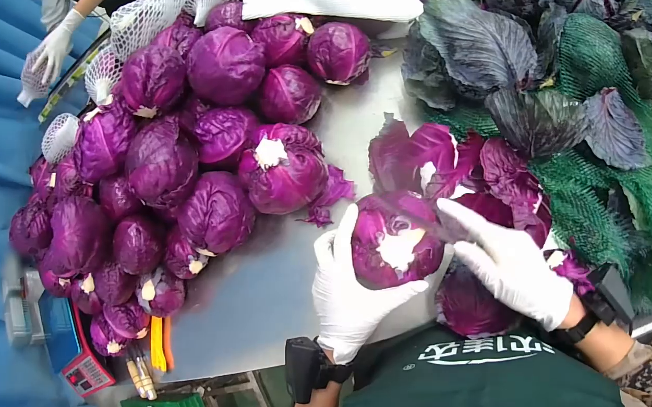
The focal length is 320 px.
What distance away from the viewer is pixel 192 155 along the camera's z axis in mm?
405

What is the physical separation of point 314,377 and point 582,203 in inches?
15.41

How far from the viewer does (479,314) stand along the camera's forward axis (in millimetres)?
347

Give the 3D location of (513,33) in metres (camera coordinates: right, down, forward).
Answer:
(0.216, -0.219, 0.305)

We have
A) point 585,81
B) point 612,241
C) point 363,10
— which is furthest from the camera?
point 363,10

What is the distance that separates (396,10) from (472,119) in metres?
0.208

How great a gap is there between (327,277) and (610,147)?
0.453 metres

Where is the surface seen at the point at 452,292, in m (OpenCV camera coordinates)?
(0.161, 0.115, 0.379)

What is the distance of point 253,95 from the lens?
1.526 feet

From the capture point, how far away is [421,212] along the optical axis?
1.077ft

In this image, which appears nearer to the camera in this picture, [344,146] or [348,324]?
[348,324]

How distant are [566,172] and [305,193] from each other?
0.347 m

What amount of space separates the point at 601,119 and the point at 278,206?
19.43 inches

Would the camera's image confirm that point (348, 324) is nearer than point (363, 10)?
Yes

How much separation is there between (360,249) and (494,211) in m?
0.178

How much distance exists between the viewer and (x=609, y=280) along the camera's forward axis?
0.208 m

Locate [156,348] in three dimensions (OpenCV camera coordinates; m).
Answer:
(-0.347, 0.265, 0.517)

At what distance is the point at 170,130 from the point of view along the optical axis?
1.248 feet

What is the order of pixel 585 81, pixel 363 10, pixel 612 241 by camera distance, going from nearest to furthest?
pixel 612 241
pixel 585 81
pixel 363 10

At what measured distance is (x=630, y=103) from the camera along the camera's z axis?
0.983ft

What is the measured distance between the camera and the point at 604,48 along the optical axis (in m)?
0.273

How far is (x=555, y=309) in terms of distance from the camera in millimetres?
240
